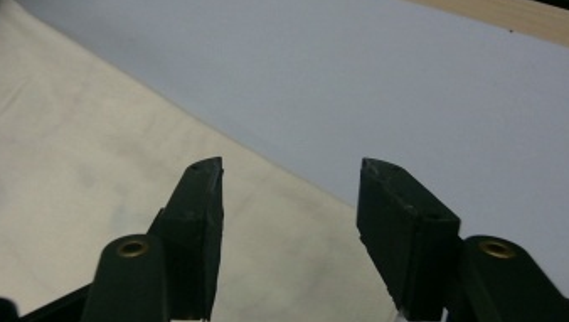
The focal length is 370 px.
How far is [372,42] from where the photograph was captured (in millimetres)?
258

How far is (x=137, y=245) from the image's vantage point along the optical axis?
68 millimetres

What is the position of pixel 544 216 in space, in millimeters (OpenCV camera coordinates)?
(127, 27, 187)

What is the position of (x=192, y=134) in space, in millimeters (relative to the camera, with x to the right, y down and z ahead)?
(-53, -15, 206)

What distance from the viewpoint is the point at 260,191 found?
0.187m

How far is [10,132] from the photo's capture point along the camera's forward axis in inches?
7.97

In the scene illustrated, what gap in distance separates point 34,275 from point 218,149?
0.106 m

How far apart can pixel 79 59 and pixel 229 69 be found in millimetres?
102

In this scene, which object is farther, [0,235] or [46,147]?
[46,147]

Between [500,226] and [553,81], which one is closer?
[500,226]

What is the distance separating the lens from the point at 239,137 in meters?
0.207

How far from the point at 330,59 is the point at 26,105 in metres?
0.196

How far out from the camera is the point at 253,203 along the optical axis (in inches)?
7.22

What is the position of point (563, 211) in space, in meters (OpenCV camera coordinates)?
(0.137, 0.025, 0.189)

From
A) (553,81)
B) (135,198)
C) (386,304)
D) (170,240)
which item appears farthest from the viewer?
(553,81)

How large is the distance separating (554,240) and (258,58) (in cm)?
19.2

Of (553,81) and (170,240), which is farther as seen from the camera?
(553,81)

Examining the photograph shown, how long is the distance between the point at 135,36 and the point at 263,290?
0.664ft

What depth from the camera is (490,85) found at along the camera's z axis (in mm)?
236

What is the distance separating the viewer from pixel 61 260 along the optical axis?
0.160 metres

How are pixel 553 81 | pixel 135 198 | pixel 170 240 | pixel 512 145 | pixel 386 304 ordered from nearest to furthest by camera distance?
1. pixel 170 240
2. pixel 386 304
3. pixel 135 198
4. pixel 512 145
5. pixel 553 81

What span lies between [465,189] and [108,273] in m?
0.181

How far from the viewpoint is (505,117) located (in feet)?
0.729
